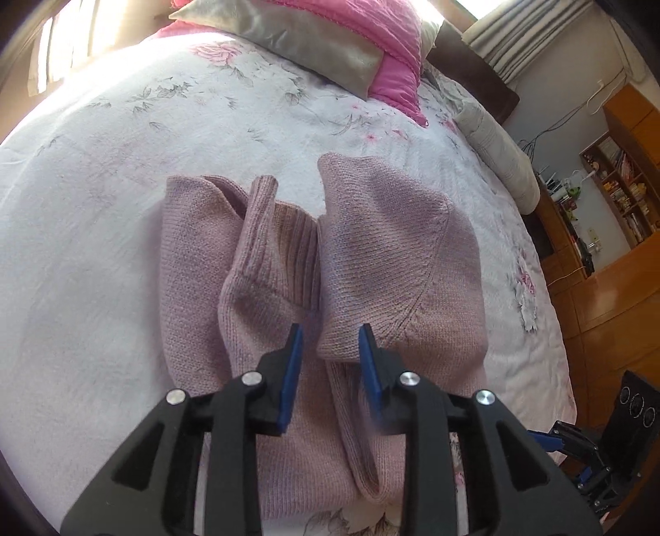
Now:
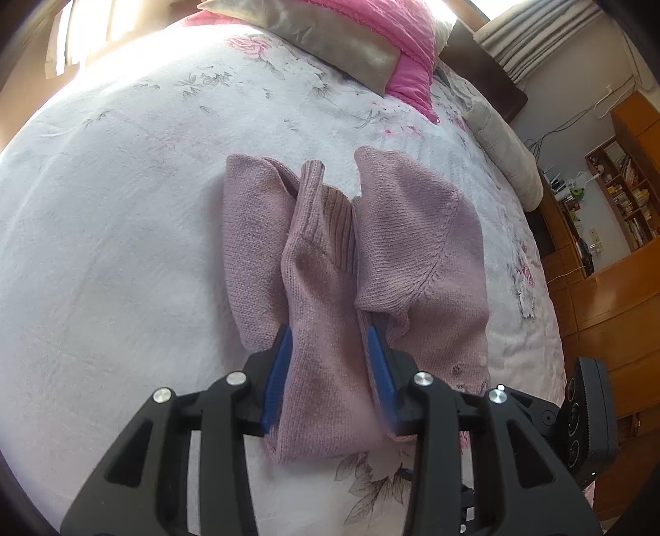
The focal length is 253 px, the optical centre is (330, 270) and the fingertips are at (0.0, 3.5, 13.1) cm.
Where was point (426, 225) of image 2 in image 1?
[408, 247]
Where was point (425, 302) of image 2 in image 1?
[407, 344]
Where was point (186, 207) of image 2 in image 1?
[123, 242]
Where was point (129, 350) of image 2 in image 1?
[71, 401]
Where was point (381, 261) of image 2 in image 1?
[347, 298]
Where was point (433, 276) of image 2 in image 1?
[417, 310]
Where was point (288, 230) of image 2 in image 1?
[230, 265]
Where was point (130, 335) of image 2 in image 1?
[71, 385]
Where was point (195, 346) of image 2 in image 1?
[135, 399]
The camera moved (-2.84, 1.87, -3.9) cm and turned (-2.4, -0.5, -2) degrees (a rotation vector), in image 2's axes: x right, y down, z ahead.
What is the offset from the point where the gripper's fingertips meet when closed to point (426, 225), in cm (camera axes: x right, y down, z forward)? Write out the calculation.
Match in image 1: (408, 247)
Lens distortion: too large to triangulate
Depth ≈ 21.3 cm
Right of the camera ≈ 8.5 cm
Down from the camera ≈ -4.0 cm
From the fingertips = (right, down, depth) - fingertips = (8.5, -4.0, 21.3) - (0.0, 3.5, 13.1) = (8.5, -7.5, 8.2) cm
Between the fingers? no
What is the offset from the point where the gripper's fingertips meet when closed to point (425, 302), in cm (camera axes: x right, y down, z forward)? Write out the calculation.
Match in image 1: (407, 344)
Lens distortion: too large to triangulate
Depth ≈ 19.3 cm
Right of the camera ≈ 7.7 cm
Down from the camera ≈ 2.5 cm
From the fingertips = (right, down, depth) - fingertips = (7.7, 2.5, 19.3) - (0.0, 3.5, 13.1) = (7.7, -1.0, 6.2) cm
Between the fingers? no
